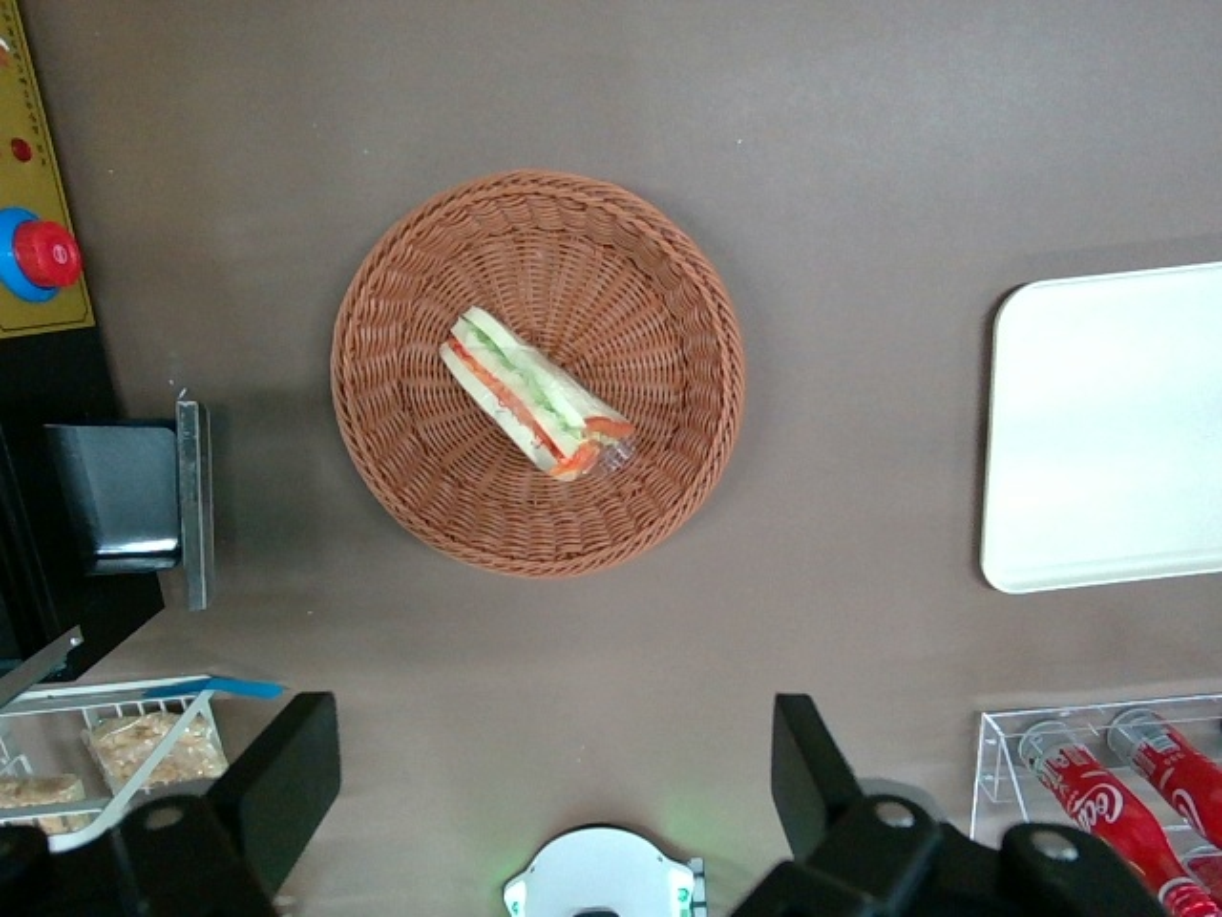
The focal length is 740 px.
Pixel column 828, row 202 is 0.0 cm above the tabletop.
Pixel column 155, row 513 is 7.2 cm above the tabletop.
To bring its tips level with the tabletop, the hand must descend 43.7 cm.
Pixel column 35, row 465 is 11.7 cm above the tabletop.
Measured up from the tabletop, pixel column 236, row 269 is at 0.0 cm.
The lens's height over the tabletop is 57.6 cm.
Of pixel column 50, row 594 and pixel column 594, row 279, pixel column 50, row 594 is higher.
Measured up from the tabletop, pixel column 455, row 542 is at 5.3 cm.
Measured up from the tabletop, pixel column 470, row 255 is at 1.5 cm.
